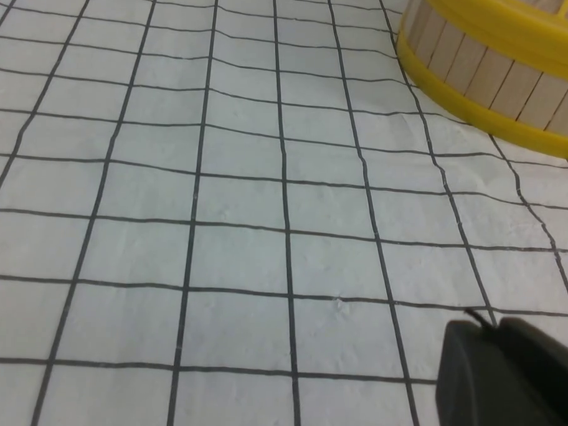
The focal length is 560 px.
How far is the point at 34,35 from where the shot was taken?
0.374m

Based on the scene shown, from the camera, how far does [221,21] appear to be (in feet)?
1.414

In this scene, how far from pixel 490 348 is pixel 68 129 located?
0.269 meters

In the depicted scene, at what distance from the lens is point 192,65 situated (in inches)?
14.91

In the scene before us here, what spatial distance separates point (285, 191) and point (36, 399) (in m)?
0.158

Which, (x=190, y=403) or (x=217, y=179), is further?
(x=217, y=179)

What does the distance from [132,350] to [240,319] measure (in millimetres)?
46

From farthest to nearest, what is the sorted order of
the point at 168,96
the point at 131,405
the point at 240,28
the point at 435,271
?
1. the point at 240,28
2. the point at 168,96
3. the point at 435,271
4. the point at 131,405

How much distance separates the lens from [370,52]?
43.6 cm

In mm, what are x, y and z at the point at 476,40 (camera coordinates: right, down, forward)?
(121, -108, 359)

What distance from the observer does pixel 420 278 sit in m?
0.274

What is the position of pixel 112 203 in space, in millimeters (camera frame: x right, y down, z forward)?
(-84, -4, 275)

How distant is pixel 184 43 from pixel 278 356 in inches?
10.00

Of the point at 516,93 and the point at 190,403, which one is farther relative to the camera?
the point at 516,93

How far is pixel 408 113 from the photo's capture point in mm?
381

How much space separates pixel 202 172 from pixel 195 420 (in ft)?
0.458

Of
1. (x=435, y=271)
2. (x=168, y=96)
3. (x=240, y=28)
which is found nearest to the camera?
(x=435, y=271)

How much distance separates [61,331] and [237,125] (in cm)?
16.6

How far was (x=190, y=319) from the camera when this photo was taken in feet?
0.770

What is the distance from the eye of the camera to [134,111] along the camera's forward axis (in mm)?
331

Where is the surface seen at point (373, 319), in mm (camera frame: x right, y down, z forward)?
(40, 47, 251)

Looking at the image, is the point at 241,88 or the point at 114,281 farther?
the point at 241,88

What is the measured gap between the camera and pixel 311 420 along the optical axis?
21.2 centimetres
